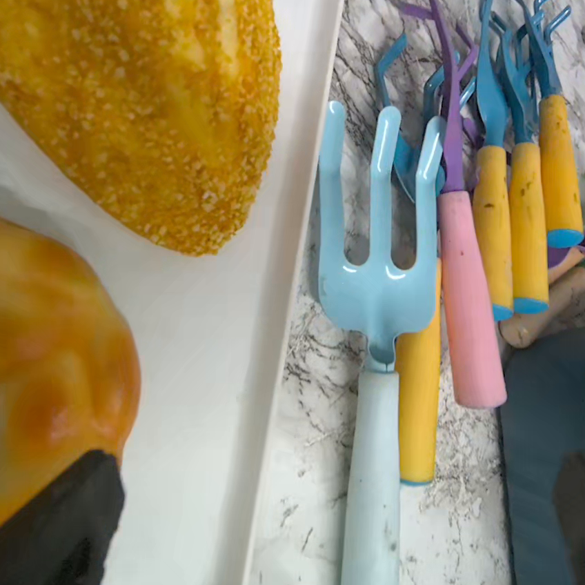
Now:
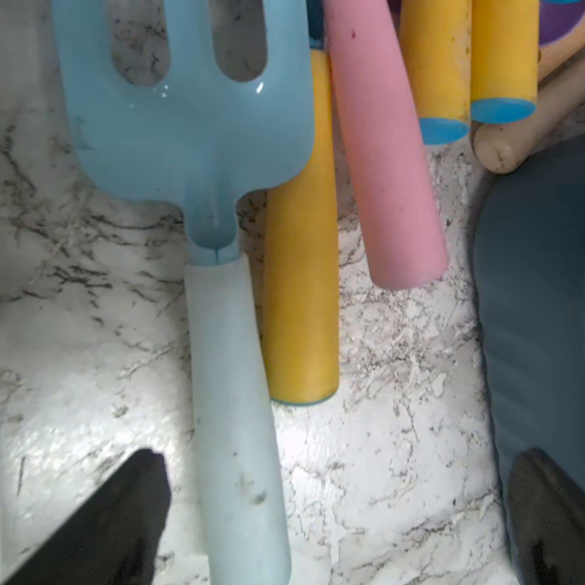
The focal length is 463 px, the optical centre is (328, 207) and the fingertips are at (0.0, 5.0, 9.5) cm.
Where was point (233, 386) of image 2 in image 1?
[387, 454]
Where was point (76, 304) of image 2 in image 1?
[292, 390]
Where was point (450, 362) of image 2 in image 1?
[484, 489]
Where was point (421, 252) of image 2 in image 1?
[489, 385]
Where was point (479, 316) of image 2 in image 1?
[503, 454]
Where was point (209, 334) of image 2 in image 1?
[375, 417]
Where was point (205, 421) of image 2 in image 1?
[365, 480]
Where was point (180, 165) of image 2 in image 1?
[369, 311]
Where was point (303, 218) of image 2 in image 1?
[424, 356]
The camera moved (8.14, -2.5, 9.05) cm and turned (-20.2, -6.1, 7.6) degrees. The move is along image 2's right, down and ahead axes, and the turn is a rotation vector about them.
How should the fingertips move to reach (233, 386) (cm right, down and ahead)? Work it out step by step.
In image 1: (387, 454)
Lens distortion: small
Without the rotation = (387, 454) rotated by (20.2, 6.1, -7.6) degrees = (448, 262)
Parallax in x = 448 - 233 = 215 px
Pixels from centre = 448 - 328 = 120 px
Depth = (focal length * move right - pixels from centre * move ahead) / parallax = (463 * 8.14 - 120 * 9.05) / 215 = (3768.82 - 1086) / 215 = 2682.82 / 215 = 12.5 cm
Right of the camera ≈ -2.6 cm
Down from the camera ≈ 4.5 cm
Offset = (right, down, depth) - fingertips = (-2.6, 4.5, 12.5) - (0.0, 5.0, 9.5) = (-2.6, -0.5, 3.0) cm
Would the fingertips close on that exact spot? no
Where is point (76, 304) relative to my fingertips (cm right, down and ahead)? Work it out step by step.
In image 1: (292, 390)
Lens distortion: small
Without the rotation = (292, 390) rotated by (20.2, 6.1, -7.6) degrees = (355, 218)
Parallax in x = 355 - 76 = 279 px
Pixels from centre = 355 - 328 = 27 px
Depth = (focal length * move right - pixels from centre * move ahead) / parallax = (463 * 8.14 - 27 * 9.05) / 279 = (3768.82 - 244.35) / 279 = 3524.47 / 279 = 12.6 cm
Right of the camera ≈ -6.8 cm
Down from the camera ≈ 2.5 cm
Offset = (right, down, depth) - fingertips = (-6.8, 2.5, 12.6) - (0.0, 5.0, 9.5) = (-6.8, -2.5, 3.1) cm
Would the fingertips close on that exact spot? no
